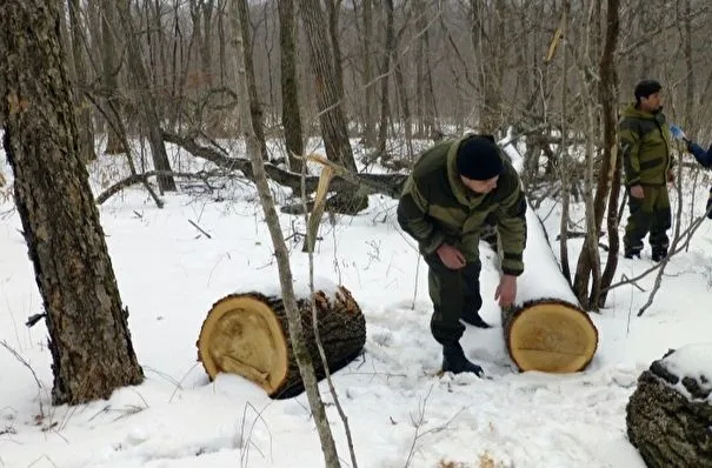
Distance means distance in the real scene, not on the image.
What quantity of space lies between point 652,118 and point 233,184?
18.7 ft

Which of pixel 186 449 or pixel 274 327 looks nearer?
pixel 186 449

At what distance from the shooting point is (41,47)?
2400 mm

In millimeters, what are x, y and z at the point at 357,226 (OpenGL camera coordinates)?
(14, 88, -6633)

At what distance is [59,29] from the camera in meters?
2.48

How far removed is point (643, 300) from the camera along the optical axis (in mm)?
4129

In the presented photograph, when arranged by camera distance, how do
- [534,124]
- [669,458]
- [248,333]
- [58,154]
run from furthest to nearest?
[534,124], [248,333], [58,154], [669,458]

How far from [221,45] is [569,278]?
45.6 ft

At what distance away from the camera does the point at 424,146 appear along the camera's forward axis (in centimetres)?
1106

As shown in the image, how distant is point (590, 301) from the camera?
12.8 ft

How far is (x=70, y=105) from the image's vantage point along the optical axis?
2.54 metres

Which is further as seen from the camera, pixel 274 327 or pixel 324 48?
pixel 324 48

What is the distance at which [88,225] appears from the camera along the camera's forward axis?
2.63m

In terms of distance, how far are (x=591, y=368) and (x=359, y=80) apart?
17.6 meters

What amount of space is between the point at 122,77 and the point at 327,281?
52.5ft

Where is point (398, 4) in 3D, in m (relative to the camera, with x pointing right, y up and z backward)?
(1.17, 6.36, -15.89)

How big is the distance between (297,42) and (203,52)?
28.8 feet

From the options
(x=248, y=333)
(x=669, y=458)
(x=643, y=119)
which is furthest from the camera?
(x=643, y=119)

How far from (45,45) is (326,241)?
385 centimetres

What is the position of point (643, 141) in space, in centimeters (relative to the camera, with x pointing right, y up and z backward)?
(267, 86, -534)

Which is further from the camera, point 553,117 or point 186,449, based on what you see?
point 553,117

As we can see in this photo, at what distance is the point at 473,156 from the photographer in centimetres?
283

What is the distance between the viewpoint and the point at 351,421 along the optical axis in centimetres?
260
